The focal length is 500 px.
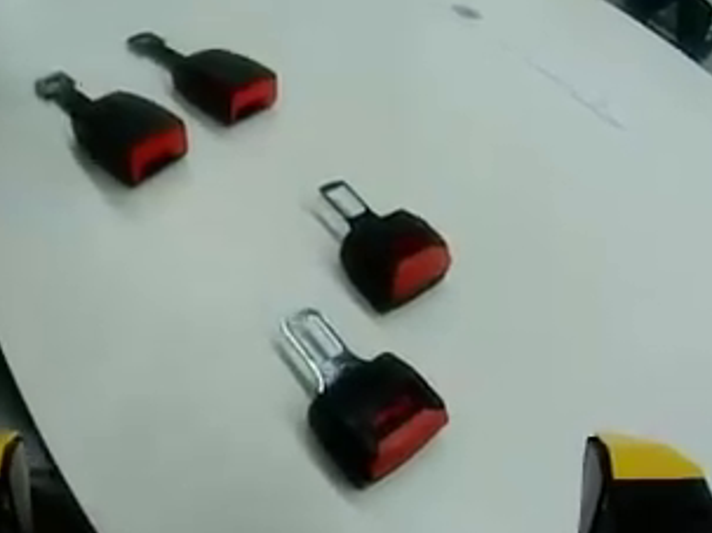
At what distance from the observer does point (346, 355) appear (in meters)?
0.254

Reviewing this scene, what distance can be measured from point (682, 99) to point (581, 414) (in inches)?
30.52

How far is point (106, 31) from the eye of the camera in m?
0.393

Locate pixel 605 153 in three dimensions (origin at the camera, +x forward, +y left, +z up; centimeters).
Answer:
(49.1, -27.8, 11.8)

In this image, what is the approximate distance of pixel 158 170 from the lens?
296 mm

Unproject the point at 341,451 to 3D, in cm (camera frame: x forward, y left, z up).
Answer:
(20.9, 0.4, -8.2)

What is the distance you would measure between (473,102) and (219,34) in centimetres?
26.0

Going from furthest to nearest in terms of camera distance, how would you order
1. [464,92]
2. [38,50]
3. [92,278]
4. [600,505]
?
[464,92]
[38,50]
[92,278]
[600,505]

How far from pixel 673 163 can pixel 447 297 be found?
465mm

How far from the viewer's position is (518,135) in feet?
1.494

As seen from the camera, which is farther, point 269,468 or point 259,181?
point 259,181

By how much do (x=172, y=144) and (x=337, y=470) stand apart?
21.5 centimetres

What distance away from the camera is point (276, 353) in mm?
247

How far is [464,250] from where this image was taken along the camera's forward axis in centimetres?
33.1

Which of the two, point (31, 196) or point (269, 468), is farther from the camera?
point (31, 196)

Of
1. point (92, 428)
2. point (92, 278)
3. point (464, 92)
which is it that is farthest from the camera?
point (464, 92)

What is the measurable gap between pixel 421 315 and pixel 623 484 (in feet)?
0.665

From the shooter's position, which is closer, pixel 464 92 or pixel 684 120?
pixel 464 92

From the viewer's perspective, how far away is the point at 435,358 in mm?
270

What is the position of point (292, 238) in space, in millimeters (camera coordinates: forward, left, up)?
(297, 38, 17)

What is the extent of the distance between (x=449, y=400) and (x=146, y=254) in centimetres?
18.5

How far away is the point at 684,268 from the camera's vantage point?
0.406 metres

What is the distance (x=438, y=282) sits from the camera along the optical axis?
29.9cm
